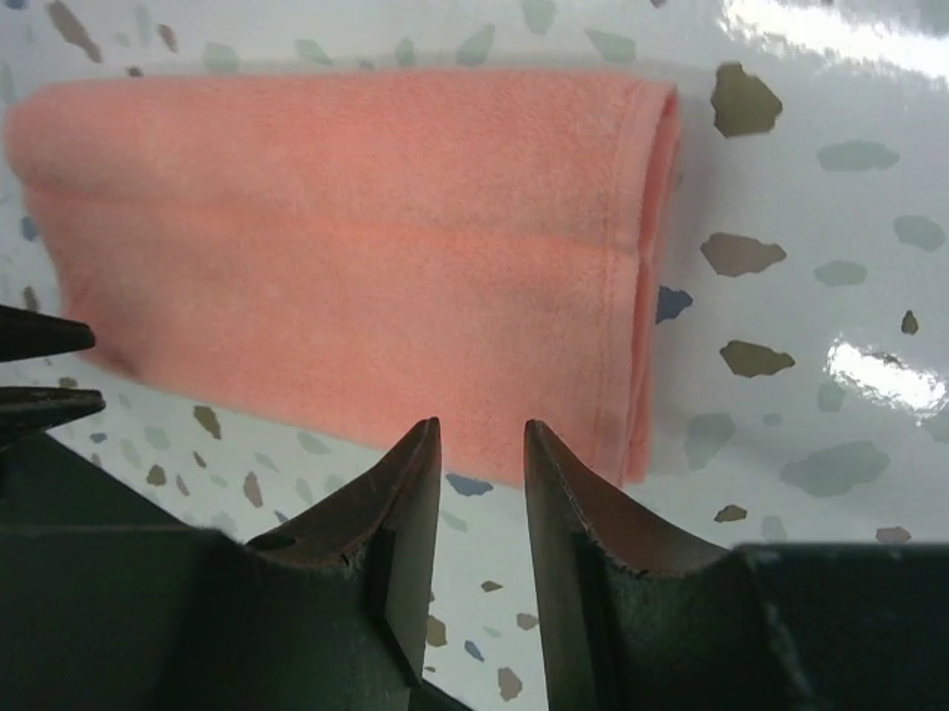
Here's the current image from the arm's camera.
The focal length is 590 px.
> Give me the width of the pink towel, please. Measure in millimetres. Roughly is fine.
120 mm
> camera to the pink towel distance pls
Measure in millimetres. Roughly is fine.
184 mm
